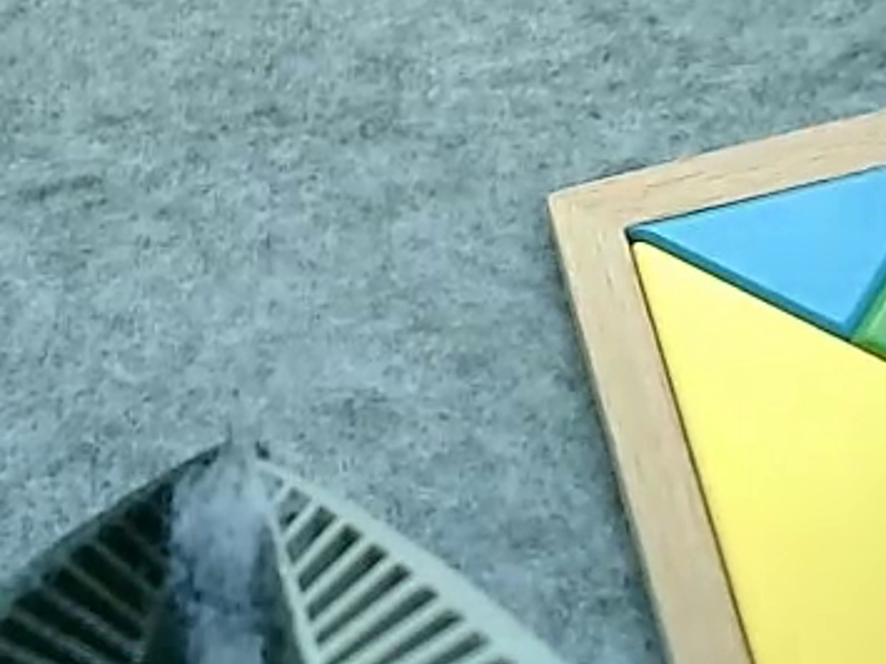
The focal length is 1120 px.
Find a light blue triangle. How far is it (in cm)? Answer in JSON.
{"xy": [814, 248], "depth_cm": 16.7}
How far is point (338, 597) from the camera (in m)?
0.10
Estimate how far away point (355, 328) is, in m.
0.19
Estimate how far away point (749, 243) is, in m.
0.17
